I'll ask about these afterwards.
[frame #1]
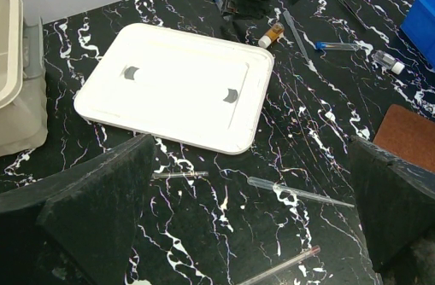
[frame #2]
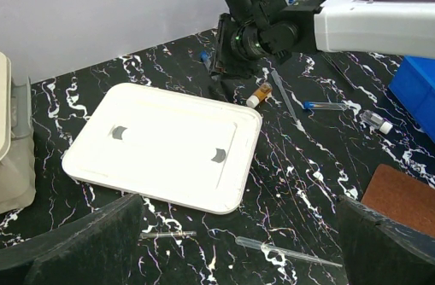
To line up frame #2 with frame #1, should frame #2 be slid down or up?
Up

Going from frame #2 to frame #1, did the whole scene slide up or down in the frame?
Up

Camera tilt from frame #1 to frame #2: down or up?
Up

